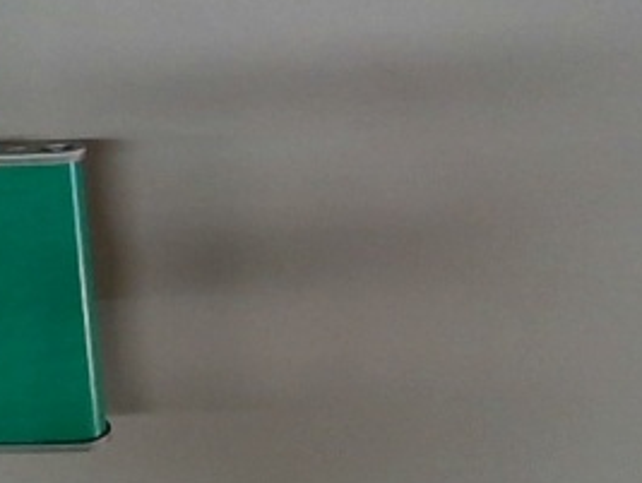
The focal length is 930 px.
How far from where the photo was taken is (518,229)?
533mm

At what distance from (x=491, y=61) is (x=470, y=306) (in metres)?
0.141

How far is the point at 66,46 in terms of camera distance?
484 millimetres

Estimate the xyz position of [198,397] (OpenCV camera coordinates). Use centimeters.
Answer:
(-7.4, 9.3, 55.7)

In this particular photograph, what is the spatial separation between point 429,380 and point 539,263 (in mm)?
95

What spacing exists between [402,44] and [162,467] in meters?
0.292

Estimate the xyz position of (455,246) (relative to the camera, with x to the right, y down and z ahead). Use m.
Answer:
(0.075, 0.002, 0.534)

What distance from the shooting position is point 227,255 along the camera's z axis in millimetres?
528

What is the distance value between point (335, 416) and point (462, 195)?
15.4 cm

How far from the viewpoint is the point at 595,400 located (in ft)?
1.875

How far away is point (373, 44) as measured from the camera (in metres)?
0.493

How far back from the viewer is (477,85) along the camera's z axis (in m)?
0.504

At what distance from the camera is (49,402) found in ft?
1.570

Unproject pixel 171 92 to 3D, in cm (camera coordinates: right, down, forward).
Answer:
(-8.1, -8.1, 49.5)

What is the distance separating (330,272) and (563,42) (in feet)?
0.583

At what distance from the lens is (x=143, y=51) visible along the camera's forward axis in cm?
48.7

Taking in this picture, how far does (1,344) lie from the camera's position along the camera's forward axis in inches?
18.35

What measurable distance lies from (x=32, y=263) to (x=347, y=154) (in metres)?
0.178
